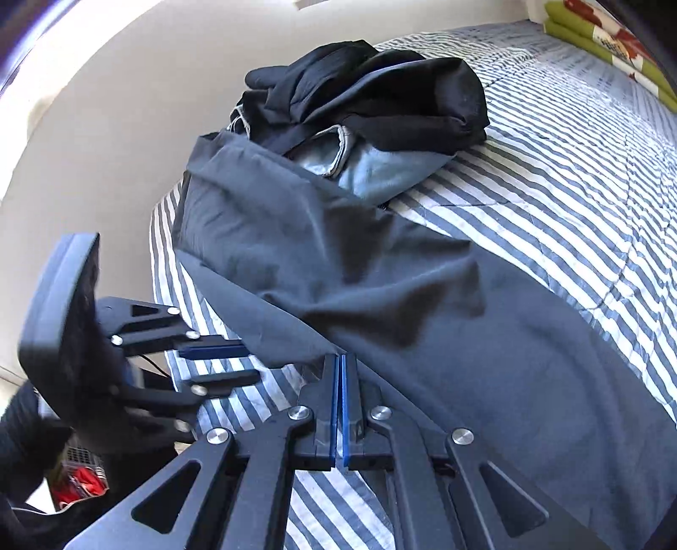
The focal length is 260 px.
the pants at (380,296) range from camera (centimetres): 17.5
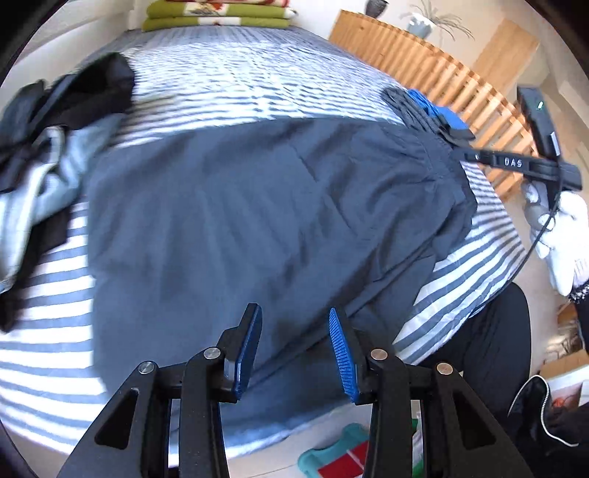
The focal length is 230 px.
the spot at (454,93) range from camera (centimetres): 59.0
